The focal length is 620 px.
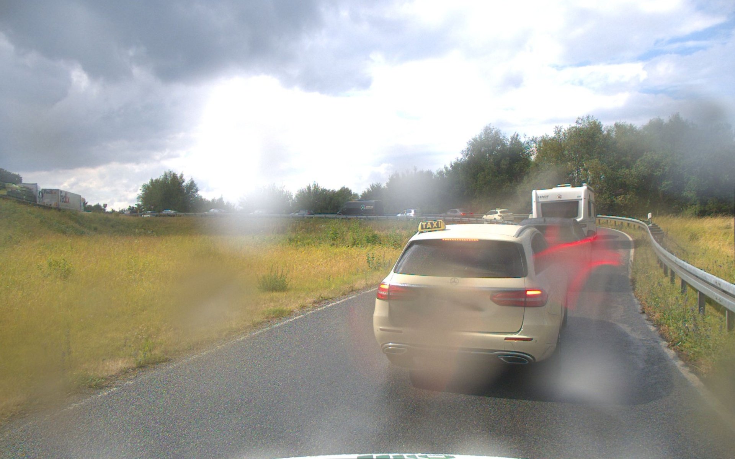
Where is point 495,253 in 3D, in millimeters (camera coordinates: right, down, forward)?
(1113, 245, 5650)

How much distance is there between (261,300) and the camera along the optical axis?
1268 cm

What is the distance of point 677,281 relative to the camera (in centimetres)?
1325

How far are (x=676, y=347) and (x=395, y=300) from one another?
3.86 metres

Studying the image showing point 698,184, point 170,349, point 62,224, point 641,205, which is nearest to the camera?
point 170,349

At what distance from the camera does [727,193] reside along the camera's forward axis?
60843 mm

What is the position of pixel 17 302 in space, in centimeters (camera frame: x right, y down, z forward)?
(-676, 139, 1171)

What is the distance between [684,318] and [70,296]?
430 inches

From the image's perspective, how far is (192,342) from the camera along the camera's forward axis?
812 cm

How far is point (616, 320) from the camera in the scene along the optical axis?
9351 millimetres

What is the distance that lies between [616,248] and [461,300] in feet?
71.6

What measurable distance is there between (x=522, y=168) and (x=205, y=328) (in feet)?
238

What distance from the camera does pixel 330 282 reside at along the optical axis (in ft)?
53.3

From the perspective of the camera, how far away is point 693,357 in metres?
6.86

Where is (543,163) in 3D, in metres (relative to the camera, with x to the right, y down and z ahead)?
(19.64, -6.87, 71.29)

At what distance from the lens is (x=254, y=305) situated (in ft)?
39.6

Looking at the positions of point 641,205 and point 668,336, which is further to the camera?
point 641,205

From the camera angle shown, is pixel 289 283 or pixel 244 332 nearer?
pixel 244 332

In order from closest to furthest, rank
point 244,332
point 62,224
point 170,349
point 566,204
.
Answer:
point 170,349 < point 244,332 < point 566,204 < point 62,224

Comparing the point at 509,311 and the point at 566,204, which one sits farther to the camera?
the point at 566,204

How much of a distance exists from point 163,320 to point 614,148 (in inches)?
2624

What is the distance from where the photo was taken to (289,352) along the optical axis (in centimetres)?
732

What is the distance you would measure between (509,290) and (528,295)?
0.57ft
